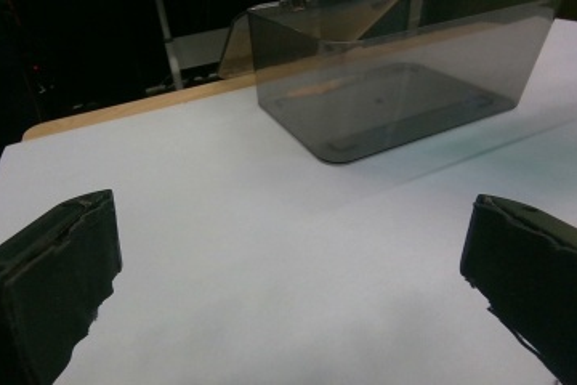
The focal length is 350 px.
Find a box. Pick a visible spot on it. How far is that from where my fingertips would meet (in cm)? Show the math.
Where the fingertips would meet: pixel (287, 216), depth ≈ 11.4 cm
Box: pixel (383, 71), depth ≈ 25.1 cm
Ahead = object depth - fingertip depth = 25.1 - 11.4 = 13.7 cm
Right of the fingertips ≈ 8.1 cm
Down from the fingertips ≈ -9.6 cm
Distance = sqrt(ahead^2 + right^2 + down^2) = sqrt(13.7^2 + 8.1^2 + (-9.6)^2) = 18.6 cm
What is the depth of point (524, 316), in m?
0.067
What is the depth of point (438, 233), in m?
0.222
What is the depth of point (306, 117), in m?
0.291
